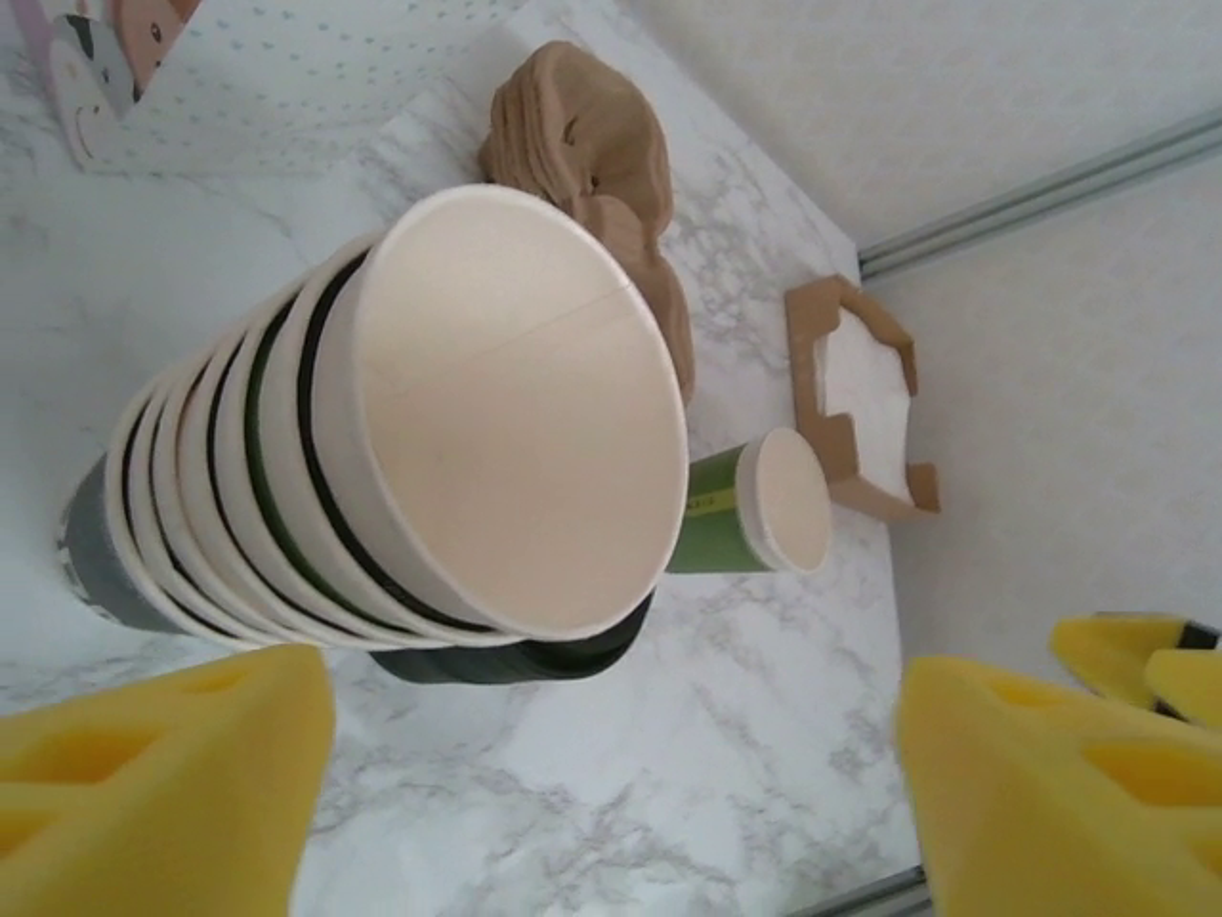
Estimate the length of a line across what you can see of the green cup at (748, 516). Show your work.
True span ≈ 7.5 cm
Endpoints: (748, 444), (748, 572)
Apparent span = 572 - 444 = 128 px
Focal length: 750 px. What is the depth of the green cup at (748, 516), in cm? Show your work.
Depth = focal length * true span / apparent span = 750 * 7.5 / 128 = 43.9 cm
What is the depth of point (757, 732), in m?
0.554
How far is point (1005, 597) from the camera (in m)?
0.795
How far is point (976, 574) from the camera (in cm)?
82.0
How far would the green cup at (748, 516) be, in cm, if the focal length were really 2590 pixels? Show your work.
Depth = focal length * true span / apparent span = 2590 * 7.5 / 128 = 151.8 cm
